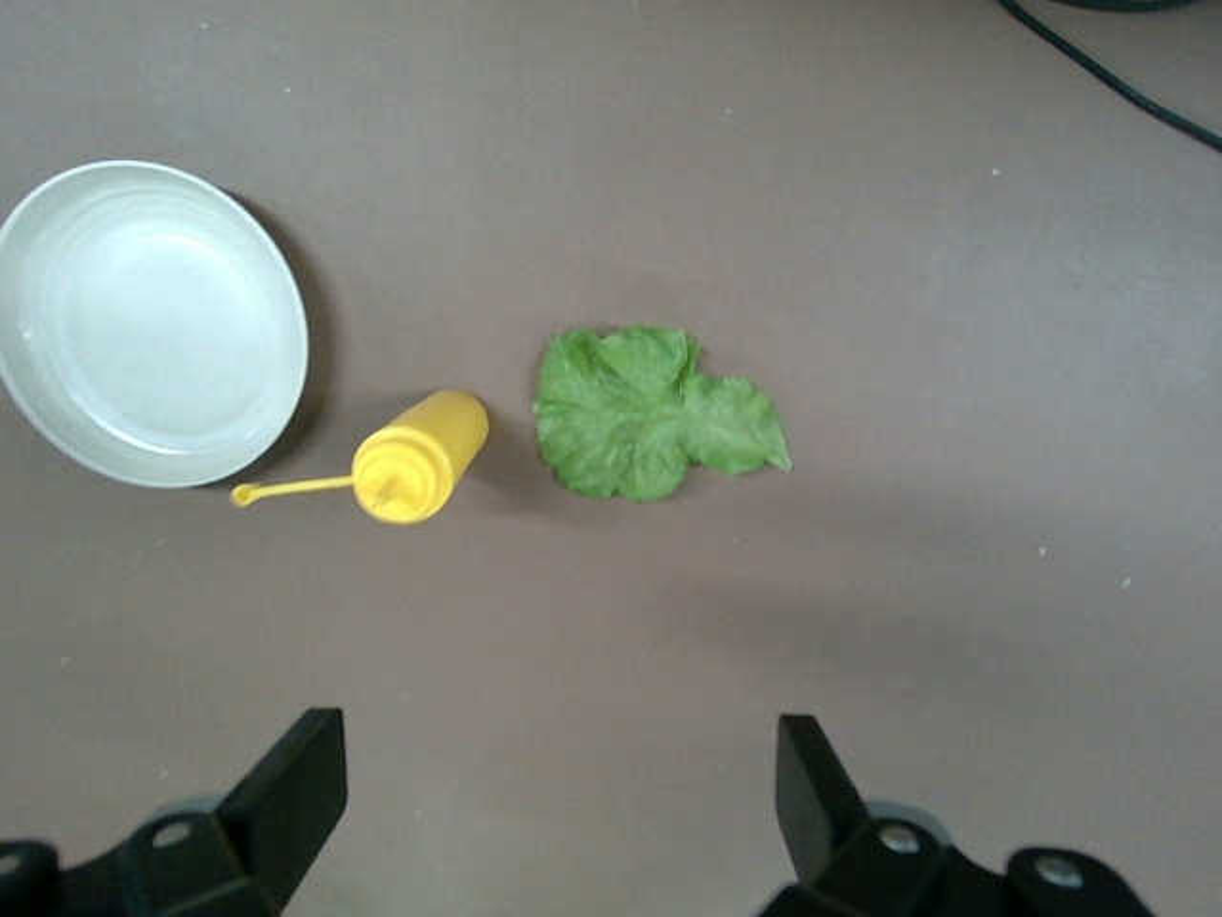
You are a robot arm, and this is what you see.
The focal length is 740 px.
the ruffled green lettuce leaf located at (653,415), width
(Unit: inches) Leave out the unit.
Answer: 4.2
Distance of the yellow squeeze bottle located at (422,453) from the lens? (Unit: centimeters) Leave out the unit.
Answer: 34.6
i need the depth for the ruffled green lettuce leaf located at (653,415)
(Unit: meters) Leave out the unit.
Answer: 0.471
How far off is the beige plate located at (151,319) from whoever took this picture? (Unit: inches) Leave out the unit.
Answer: 18.5
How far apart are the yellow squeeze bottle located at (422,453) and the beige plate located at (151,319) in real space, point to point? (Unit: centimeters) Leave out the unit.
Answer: 25.8
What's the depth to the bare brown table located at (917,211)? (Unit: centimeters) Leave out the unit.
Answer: 45.4
